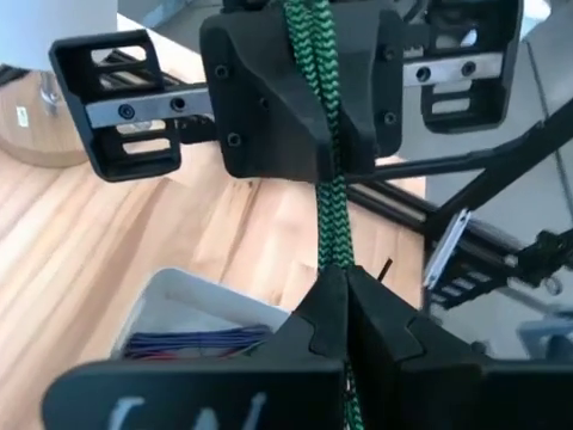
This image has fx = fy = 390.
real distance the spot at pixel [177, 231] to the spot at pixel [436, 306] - 0.59 meters
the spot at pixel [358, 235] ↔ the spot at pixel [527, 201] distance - 2.39 meters
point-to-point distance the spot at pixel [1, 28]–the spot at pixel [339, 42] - 0.39 meters
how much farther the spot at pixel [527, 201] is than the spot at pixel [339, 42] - 2.39 meters
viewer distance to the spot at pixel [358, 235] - 0.68 meters
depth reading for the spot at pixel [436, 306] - 0.84 meters
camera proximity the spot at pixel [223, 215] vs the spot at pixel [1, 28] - The spot at pixel [1, 28]
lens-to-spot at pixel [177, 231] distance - 0.56 meters
